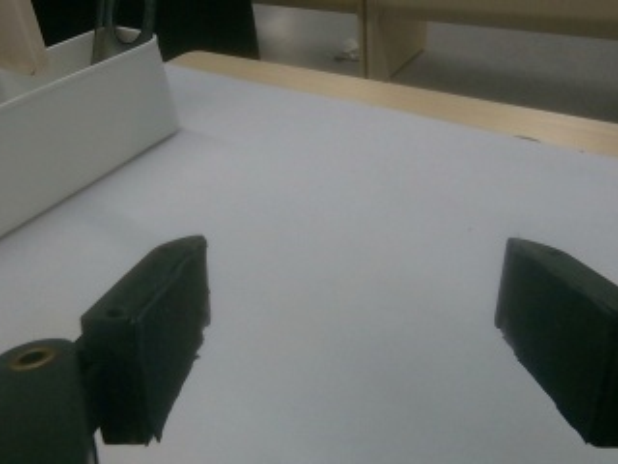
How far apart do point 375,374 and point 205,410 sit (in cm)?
9.2

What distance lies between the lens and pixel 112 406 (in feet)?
0.220

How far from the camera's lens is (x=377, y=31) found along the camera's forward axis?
181.9 cm

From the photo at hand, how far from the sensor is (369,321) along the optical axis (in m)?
0.248

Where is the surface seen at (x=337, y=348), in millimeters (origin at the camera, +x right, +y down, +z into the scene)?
(16, 66, 237)

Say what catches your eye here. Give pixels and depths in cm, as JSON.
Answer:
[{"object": "bin", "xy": [24, 155], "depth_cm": 33.4}]

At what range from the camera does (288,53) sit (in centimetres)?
239.6

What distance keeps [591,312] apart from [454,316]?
0.599 ft

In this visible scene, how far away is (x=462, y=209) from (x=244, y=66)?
438 mm

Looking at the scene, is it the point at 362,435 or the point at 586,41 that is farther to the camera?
the point at 586,41

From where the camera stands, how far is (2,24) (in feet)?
1.049

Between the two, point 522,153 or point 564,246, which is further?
point 522,153

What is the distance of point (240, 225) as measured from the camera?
0.325 m

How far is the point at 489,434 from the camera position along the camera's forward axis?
0.195m

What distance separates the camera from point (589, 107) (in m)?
1.658

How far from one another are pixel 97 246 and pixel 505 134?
357mm

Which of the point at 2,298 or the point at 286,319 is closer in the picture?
the point at 286,319

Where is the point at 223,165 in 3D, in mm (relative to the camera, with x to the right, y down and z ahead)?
(-79, -62, 389)
